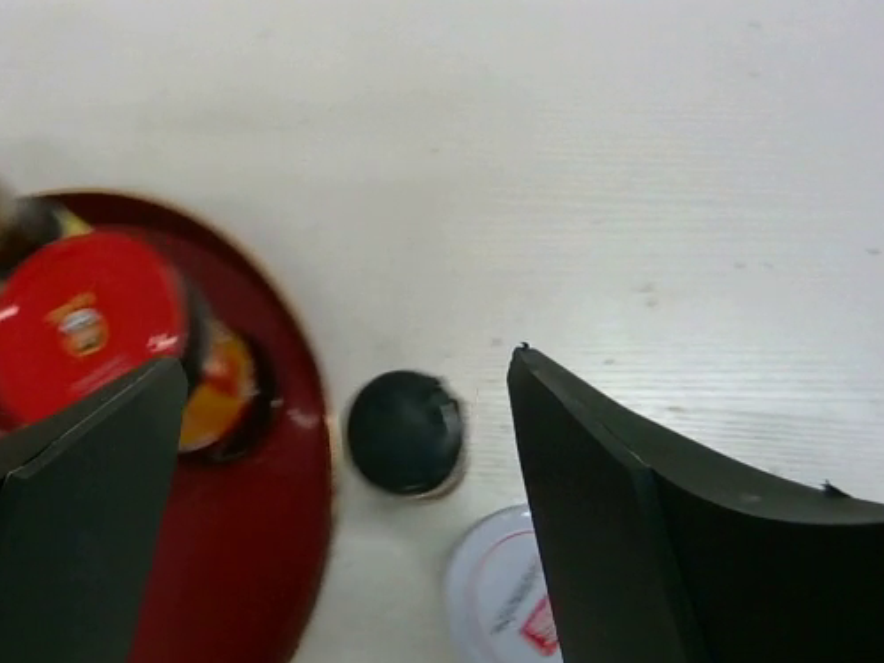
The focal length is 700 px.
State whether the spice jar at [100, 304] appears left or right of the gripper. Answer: left
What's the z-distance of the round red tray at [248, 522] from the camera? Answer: 323 mm
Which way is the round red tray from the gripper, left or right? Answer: left
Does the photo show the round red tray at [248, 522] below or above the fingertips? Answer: below
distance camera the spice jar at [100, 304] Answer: 220 mm
